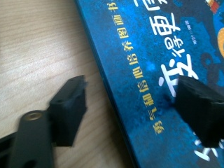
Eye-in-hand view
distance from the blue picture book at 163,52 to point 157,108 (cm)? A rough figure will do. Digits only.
4

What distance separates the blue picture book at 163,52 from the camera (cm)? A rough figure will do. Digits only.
10

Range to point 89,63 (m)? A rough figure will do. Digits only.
0.12

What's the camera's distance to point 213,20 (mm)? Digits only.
148

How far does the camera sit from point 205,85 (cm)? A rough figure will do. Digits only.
8

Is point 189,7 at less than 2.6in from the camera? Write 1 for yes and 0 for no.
0

